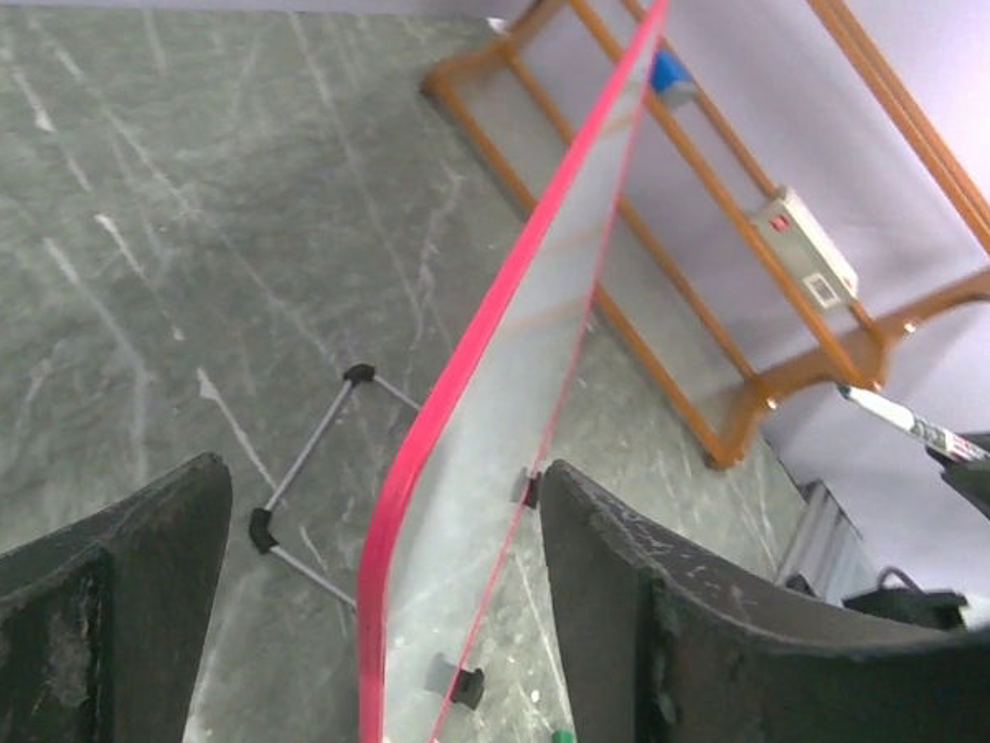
The marker @ (941, 440) sits 30.8 cm from the gripper's fingertips.
